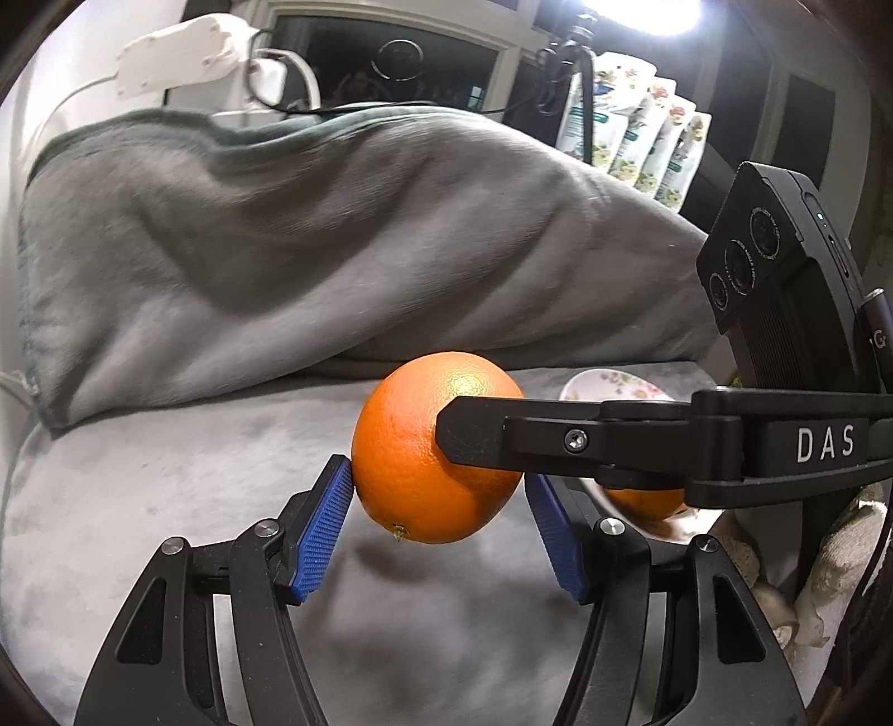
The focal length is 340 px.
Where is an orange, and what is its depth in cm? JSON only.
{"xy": [423, 497], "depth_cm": 10.0}
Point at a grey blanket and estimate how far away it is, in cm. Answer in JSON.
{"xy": [190, 258], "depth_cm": 16.5}
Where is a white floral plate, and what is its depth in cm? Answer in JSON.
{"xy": [600, 384], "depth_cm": 29.0}
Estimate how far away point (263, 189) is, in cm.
13.8
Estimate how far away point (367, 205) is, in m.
0.184
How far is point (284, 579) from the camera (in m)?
0.061
